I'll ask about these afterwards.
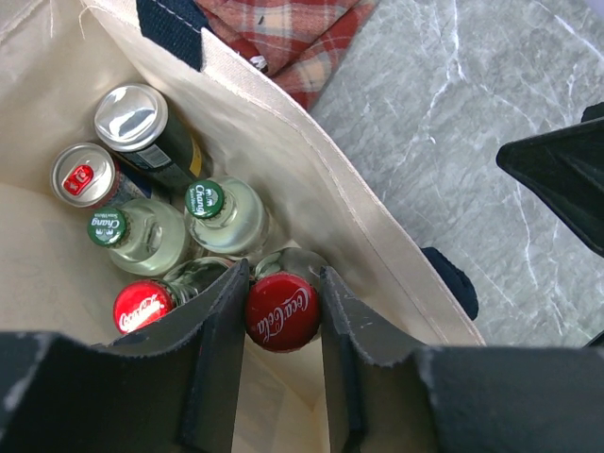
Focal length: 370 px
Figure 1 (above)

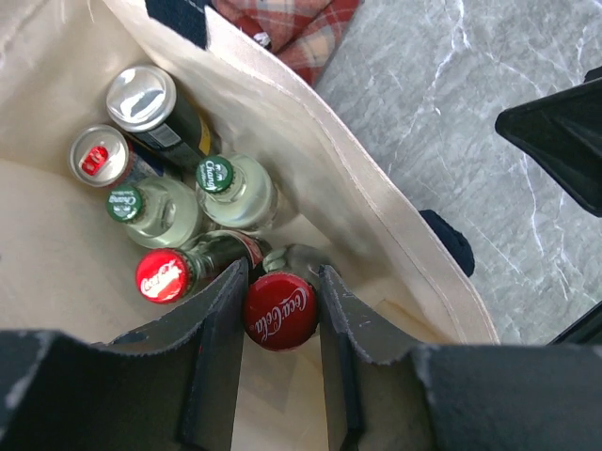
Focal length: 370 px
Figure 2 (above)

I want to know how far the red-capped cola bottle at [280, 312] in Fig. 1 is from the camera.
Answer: Close to 123 mm.
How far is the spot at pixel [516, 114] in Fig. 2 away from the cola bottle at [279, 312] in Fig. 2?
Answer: Estimated: 186 mm.
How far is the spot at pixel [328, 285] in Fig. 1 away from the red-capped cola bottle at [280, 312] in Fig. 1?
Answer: My estimate is 18 mm.
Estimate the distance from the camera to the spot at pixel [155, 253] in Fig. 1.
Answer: Maybe 289 mm.
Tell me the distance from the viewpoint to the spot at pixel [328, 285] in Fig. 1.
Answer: 119 mm, roughly.
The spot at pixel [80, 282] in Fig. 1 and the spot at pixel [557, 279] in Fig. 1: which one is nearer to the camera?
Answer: The spot at pixel [80, 282] in Fig. 1 is nearer the lens.
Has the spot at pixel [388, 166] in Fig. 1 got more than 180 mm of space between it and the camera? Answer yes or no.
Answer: yes
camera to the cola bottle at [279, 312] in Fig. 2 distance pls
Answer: Around 93 mm.
